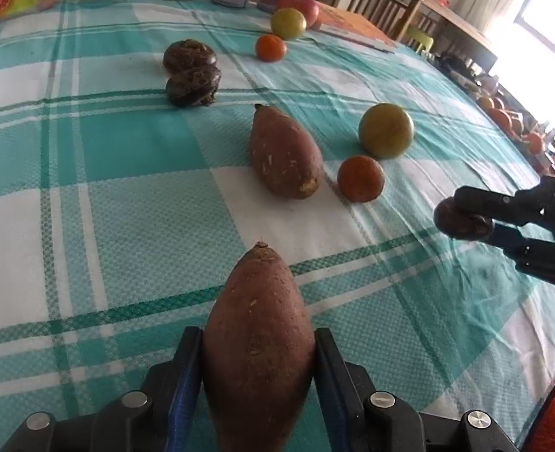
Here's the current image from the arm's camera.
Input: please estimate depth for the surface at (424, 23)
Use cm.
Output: approximately 241 centimeters
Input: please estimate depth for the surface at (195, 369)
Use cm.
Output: approximately 9 centimeters
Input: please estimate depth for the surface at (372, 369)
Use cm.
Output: approximately 15 centimeters
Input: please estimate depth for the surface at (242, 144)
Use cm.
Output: approximately 22 centimeters
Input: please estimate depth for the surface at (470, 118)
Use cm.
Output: approximately 53 centimeters
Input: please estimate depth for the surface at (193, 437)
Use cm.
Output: approximately 10 centimeters
